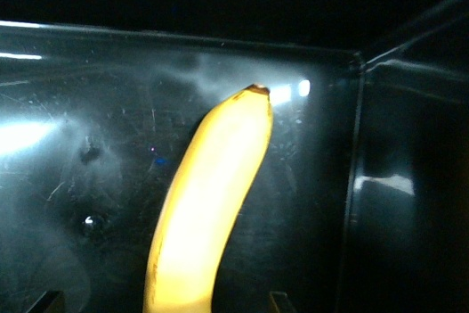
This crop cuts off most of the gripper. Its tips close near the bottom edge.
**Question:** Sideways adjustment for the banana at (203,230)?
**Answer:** 0.7 inches to the right

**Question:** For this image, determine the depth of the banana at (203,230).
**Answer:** 6.3 inches

